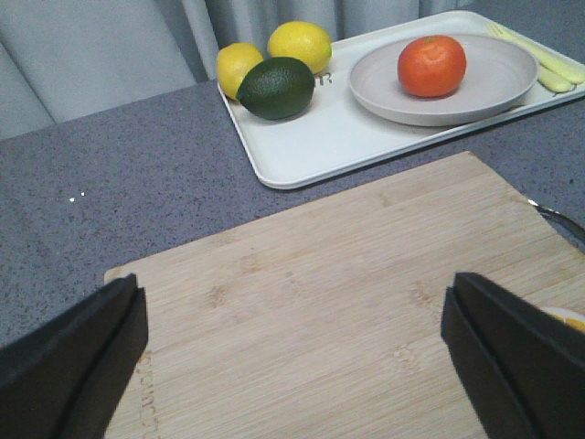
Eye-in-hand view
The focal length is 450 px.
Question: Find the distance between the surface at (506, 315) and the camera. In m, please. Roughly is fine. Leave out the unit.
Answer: 0.09

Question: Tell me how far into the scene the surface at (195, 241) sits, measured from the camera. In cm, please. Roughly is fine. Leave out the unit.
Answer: 36

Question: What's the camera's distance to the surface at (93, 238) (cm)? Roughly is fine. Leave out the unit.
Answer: 41

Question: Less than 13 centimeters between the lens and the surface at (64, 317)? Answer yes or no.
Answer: Yes.

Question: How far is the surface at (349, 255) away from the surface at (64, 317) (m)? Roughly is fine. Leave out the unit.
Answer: 0.26

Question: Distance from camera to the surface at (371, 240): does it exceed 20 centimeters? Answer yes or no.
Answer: Yes.

